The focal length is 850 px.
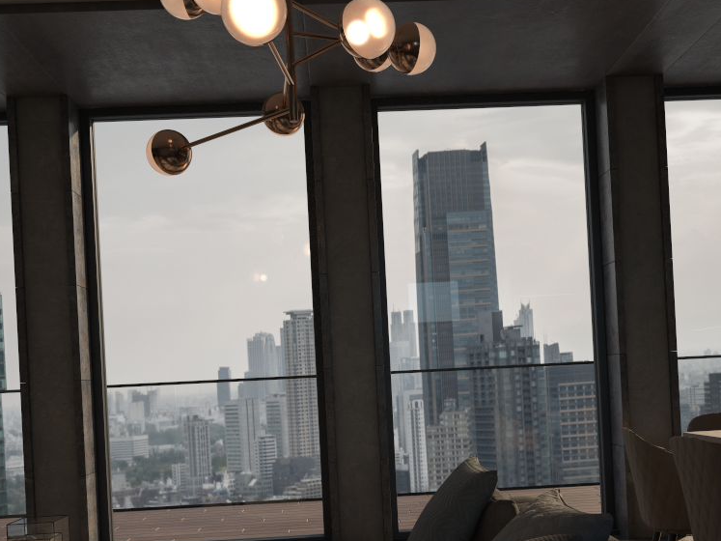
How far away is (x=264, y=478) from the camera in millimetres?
5596

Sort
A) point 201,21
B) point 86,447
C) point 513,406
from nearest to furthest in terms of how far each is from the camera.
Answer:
point 201,21 → point 86,447 → point 513,406

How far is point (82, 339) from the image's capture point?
5460 millimetres

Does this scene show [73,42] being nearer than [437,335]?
Yes

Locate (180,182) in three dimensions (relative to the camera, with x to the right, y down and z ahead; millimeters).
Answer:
(-1206, -580, 5845)

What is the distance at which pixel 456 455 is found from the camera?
564 centimetres

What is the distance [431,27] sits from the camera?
15.9 feet

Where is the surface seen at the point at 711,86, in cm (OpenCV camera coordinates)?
(240, -124, 599)

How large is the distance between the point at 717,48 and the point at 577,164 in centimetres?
109

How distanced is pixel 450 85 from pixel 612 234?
1.43 meters

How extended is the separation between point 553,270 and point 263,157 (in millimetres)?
2099

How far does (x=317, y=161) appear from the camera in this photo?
220 inches

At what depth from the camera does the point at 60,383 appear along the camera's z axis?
538cm

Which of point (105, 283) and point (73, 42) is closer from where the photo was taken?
point (73, 42)

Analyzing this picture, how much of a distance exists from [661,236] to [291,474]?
290 centimetres

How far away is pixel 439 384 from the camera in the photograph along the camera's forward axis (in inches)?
225

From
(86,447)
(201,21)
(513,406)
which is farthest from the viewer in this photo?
(513,406)

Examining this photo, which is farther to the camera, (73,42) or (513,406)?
(513,406)

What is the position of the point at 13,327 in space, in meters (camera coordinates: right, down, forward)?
(-2.30, 0.38, 5.69)

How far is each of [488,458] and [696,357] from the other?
62.4 inches

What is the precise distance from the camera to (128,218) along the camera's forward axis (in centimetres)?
580

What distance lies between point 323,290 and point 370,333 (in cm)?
41

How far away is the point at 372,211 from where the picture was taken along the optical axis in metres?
5.55
